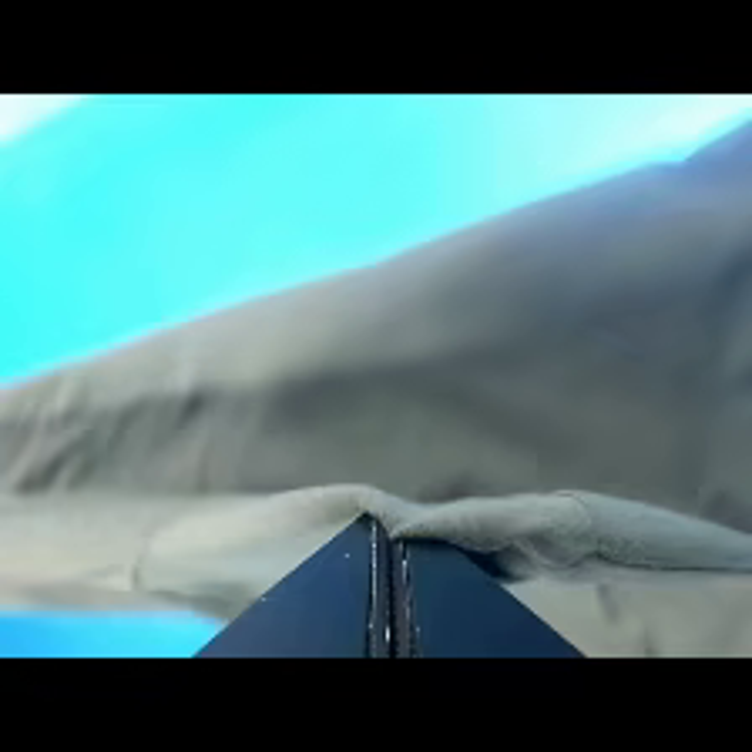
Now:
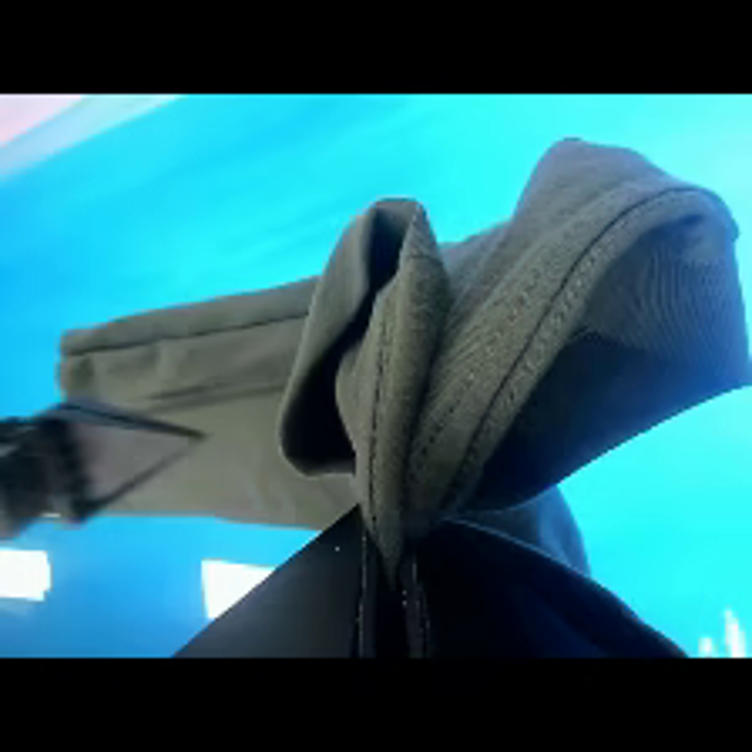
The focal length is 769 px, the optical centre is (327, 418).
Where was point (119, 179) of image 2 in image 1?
[27, 196]
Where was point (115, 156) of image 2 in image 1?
[22, 168]
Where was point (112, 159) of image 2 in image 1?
[18, 172]
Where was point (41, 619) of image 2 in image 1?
out of view
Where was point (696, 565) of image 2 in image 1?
out of view
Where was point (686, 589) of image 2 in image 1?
out of view
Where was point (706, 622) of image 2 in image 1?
out of view
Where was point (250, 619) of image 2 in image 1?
on the gripper
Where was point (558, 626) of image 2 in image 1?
on the gripper
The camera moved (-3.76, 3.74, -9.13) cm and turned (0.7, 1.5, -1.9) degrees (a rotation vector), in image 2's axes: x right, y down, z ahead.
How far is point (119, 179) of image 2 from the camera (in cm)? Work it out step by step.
In image 1: (27, 196)
Lens distortion: small
Without the rotation = (27, 196) rotated by (-0.7, -1.5, 1.9) degrees = (12, 194)
Shift in x = 12 - 119 = -107 px
Pixels from centre = 12 - 327 = -315 px
Depth = (focal length · move right - pixels from centre · move ahead) / shift = (769 · (-3.76) - (-315) · (-9.13)) / (-107) = (-2891.44 - 2875.95) / (-107) = -5767.39 / (-107) = 53.9 cm
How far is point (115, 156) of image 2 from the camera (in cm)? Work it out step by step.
In image 1: (22, 168)
Lens distortion: small
Without the rotation = (22, 168) rotated by (-0.7, -1.5, 1.9) degrees = (8, 165)
Shift in x = 8 - 115 = -107 px
Pixels from centre = 8 - 327 = -319 px
Depth = (focal length · move right - pixels from centre · move ahead) / shift = (769 · (-3.76) - (-319) · (-9.13)) / (-107) = (-2891.44 - 2912.47) / (-107) = -5803.91 / (-107) = 54.2 cm
